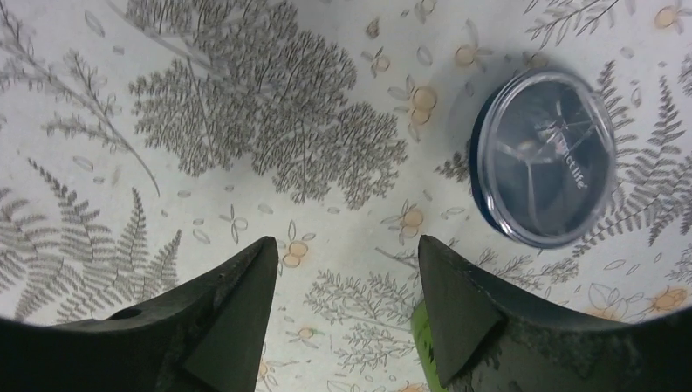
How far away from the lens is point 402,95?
165mm

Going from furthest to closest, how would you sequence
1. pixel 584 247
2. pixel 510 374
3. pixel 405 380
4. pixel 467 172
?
pixel 405 380
pixel 584 247
pixel 467 172
pixel 510 374

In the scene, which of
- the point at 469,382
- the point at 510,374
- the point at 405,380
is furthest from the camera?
the point at 405,380

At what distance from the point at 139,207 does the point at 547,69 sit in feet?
0.64

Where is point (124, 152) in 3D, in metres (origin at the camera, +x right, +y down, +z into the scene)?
(-0.097, -0.019, 0.166)

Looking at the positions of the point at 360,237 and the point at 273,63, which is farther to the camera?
the point at 360,237

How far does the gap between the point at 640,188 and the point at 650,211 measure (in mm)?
19

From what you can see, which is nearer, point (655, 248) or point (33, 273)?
point (33, 273)

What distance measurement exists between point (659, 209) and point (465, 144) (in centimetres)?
12.2

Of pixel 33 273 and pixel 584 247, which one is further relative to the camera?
pixel 584 247

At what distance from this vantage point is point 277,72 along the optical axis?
15.7cm

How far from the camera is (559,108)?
0.17m

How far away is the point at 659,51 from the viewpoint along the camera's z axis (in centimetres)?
16.6

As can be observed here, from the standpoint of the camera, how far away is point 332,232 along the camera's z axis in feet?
0.63

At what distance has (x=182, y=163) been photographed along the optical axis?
170 millimetres

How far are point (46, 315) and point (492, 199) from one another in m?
0.24

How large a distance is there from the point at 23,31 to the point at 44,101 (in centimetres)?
2.6

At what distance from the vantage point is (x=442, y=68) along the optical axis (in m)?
0.16

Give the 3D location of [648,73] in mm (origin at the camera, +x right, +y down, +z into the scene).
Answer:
(139, -56, 170)

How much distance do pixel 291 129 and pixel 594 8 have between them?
138mm

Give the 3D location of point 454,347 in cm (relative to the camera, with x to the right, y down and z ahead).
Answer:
(2.9, 4.0, 9.9)

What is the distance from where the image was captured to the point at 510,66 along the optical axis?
0.16 m

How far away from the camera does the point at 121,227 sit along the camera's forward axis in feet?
0.59
